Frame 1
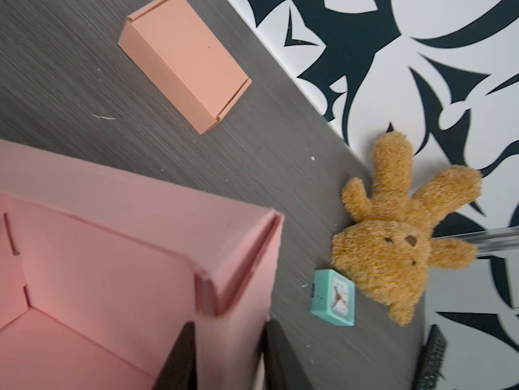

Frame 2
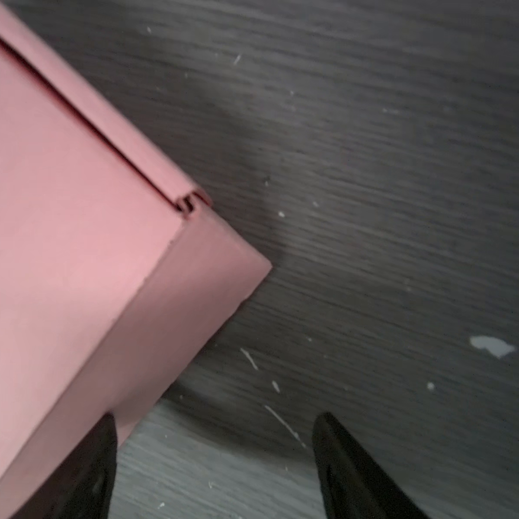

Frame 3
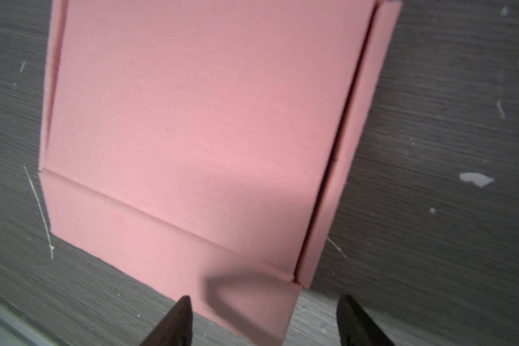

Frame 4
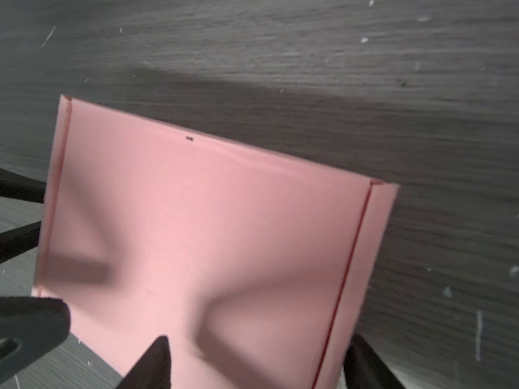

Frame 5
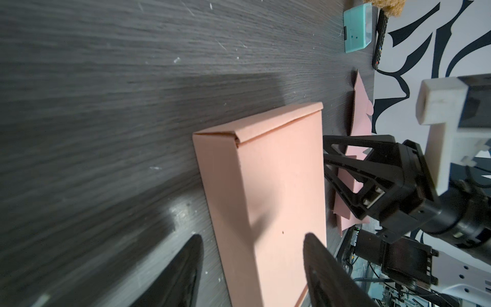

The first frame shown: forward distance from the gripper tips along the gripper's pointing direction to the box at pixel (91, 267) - 4 cm
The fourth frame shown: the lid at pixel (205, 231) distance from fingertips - 4 cm
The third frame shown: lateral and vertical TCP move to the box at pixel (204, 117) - left 2 cm, up 7 cm
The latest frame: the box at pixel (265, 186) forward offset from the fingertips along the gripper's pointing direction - 2 cm
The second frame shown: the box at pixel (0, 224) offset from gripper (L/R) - left 5 cm
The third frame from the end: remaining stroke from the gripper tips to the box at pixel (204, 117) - 3 cm
